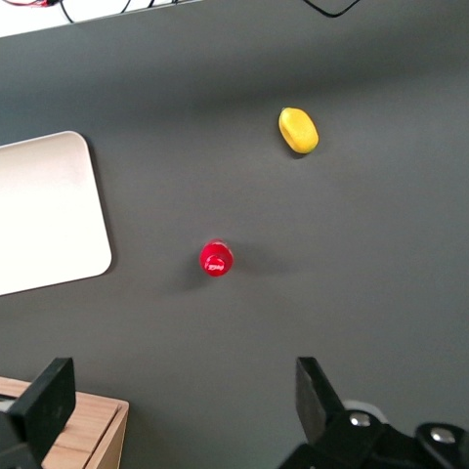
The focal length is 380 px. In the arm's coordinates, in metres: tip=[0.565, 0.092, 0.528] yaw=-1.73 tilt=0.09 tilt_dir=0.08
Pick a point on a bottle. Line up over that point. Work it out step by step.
Bottle: at (218, 258)
Spot straight below the gripper: (205, 261)
Offset right in the image ≈ 0.019 m
Offset up in the image ≈ 0.004 m
Image right, in the arm's axes = (cos(yaw), sin(yaw)) = (cos(-1.73), sin(-1.73)) = (-0.159, -0.987)
Image up, in the arm's axes = (-sin(yaw), cos(yaw)) = (0.987, -0.159)
Move = offset right · image right + offset up · image up = 0.019 · (-0.159, -0.987) + 0.004 · (0.987, -0.159) = (0.001, -0.019) m
New position = tip + move = (0.565, 0.092) + (0.001, -0.019) = (0.566, 0.073) m
Distance to move = √(0.001² + (-0.019)²) = 0.019 m
Lined up before the move (within 0.02 m)? 0.019 < 0.02, so yes
